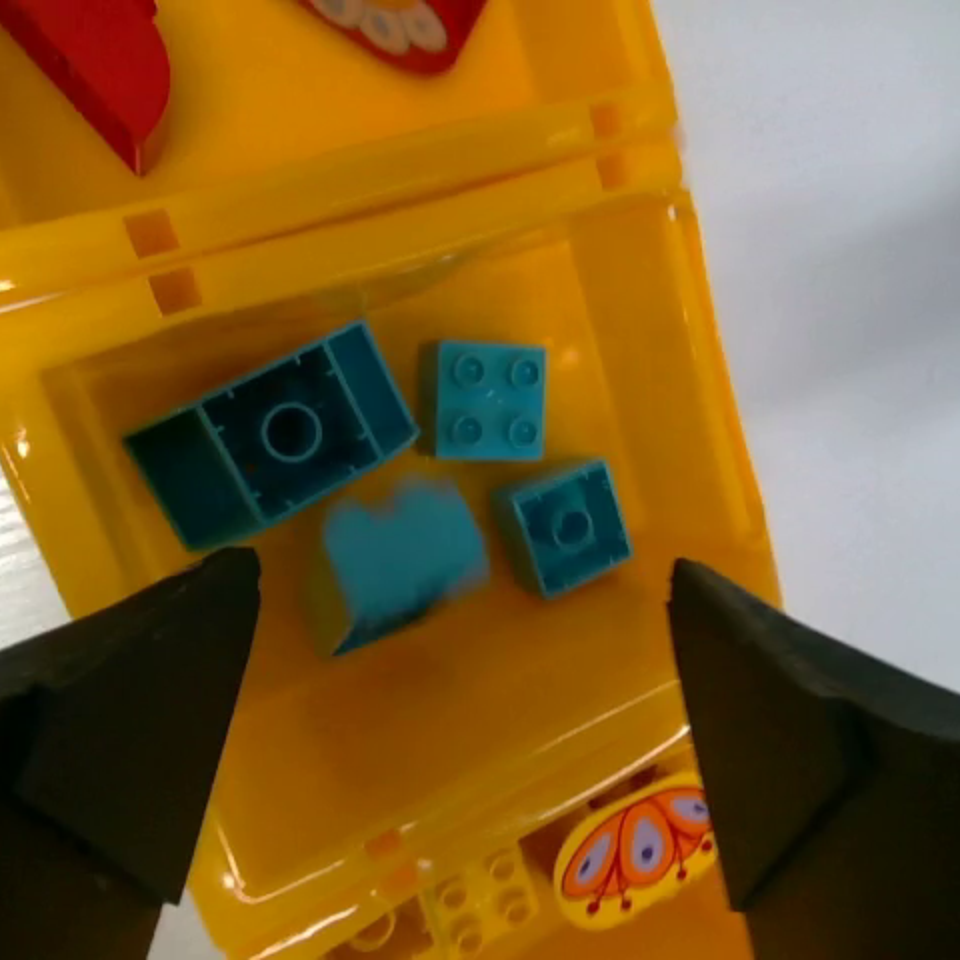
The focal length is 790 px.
### Is the closest approach of the TCP's axis to the red lego at (101, 51) within 0.05 metres? Answer yes or no.
No.

### From the fingertips, how far forward (along the gripper axis) is the red lego at (101, 51)? Tell me briefly.
Around 0.087 metres forward.

